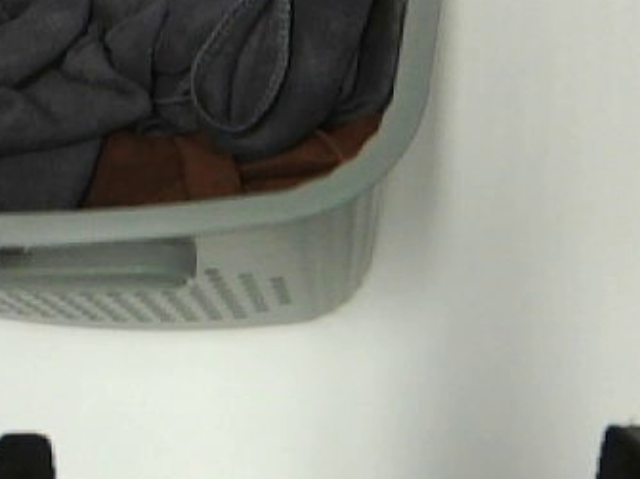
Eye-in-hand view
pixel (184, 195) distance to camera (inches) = 16.2
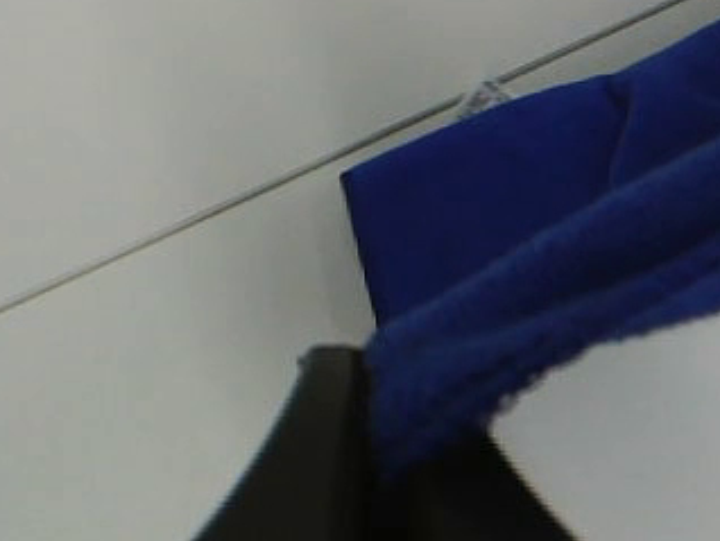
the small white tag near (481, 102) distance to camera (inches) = 18.7
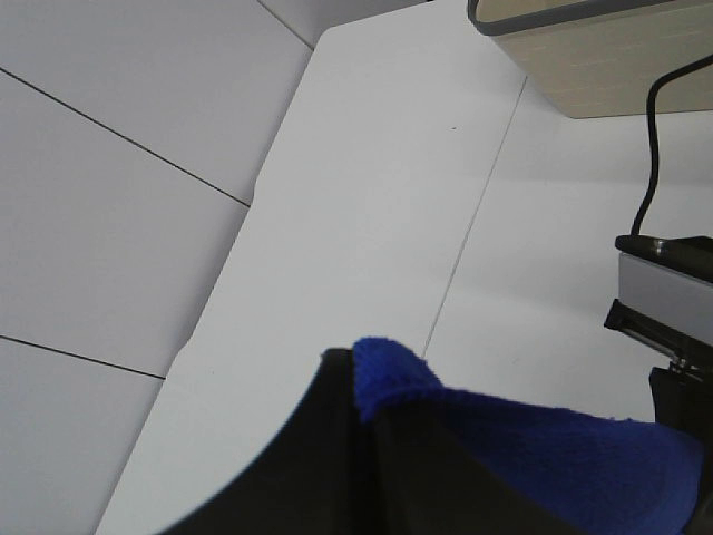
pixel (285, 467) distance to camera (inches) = 2.9
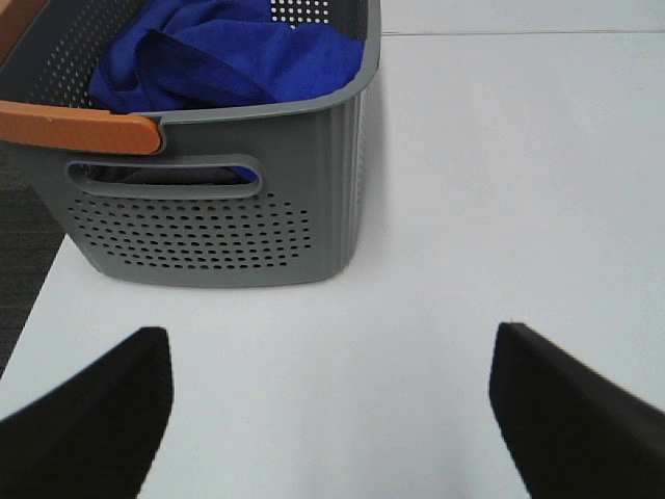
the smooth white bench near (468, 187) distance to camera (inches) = 19.8
